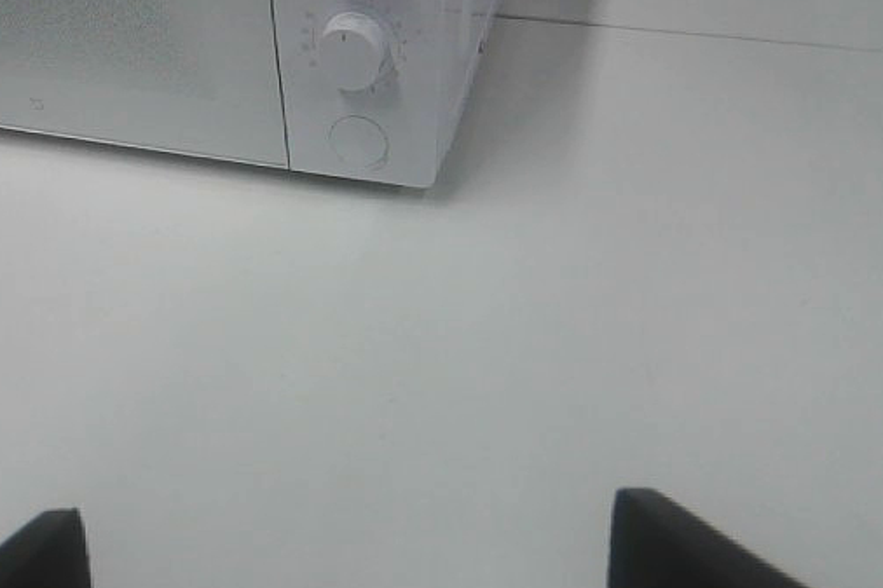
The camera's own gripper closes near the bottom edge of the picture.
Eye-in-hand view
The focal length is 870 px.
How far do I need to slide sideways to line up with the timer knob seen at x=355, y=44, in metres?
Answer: Right 0.017 m
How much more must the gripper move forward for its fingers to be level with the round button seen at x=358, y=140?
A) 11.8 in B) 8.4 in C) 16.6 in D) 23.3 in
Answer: C) 16.6 in
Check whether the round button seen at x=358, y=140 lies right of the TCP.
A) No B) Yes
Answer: B) Yes
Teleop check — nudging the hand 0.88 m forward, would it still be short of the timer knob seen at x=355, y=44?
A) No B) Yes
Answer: A) No
